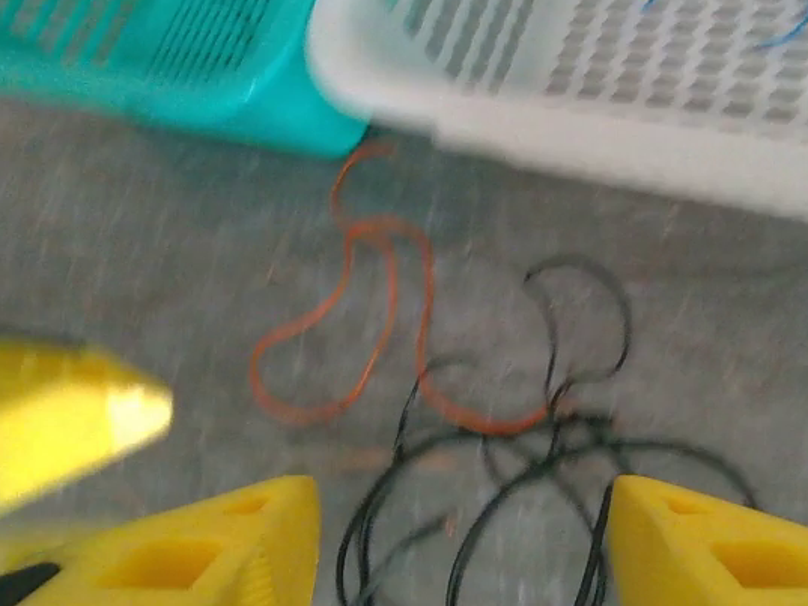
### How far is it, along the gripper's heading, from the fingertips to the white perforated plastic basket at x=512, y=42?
I'd say 22.1 centimeters.

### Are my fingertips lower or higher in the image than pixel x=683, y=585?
The fingertips are higher in the image.

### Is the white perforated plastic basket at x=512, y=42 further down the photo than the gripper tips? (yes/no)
No.

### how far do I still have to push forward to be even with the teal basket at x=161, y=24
About 34.9 centimeters.

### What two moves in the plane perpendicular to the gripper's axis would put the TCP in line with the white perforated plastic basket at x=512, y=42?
Move the gripper 2.2 centimeters to the right and 5.4 centimeters up.

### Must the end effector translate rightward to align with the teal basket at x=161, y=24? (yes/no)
no

